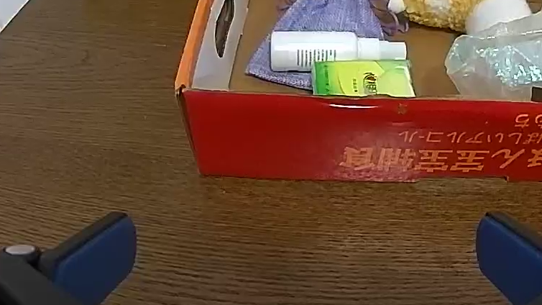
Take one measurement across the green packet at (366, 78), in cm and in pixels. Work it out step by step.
Real size ~ 6.4 cm
Opposite edges: (313, 78), (410, 78)
Size in pixels = 410 - 313 = 97 px
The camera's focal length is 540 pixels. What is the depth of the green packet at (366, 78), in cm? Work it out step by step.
Depth = focal length * real size / size in pixels = 540 * 6.4 / 97 = 35.6 cm
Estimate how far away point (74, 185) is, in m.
0.312
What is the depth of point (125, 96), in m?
0.376
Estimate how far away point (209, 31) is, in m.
0.336
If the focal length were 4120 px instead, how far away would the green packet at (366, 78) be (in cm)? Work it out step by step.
Depth = focal length * real size / size in pixels = 4120 * 6.4 / 97 = 271.8 cm
